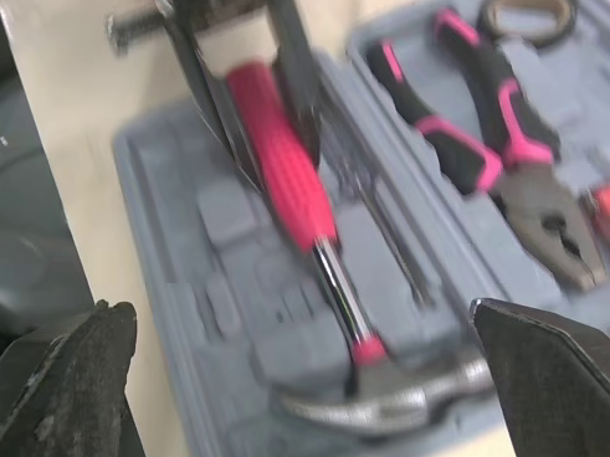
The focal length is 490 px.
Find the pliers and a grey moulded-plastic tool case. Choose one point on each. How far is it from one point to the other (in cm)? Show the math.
Pliers: at (511, 167), depth ~ 20.6 cm
Grey moulded-plastic tool case: at (245, 324), depth ~ 20.2 cm
Offset across the image ~ 13.2 cm
Depth offset = 20.6 - 20.2 = 0.4 cm
Distance = sqrt(offset across the image**2 + depth offset**2) = sqrt(13.2**2 + 0.4**2) = 13.2 cm
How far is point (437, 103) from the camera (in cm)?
23.1
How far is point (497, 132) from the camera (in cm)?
21.3
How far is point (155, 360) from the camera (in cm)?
21.4
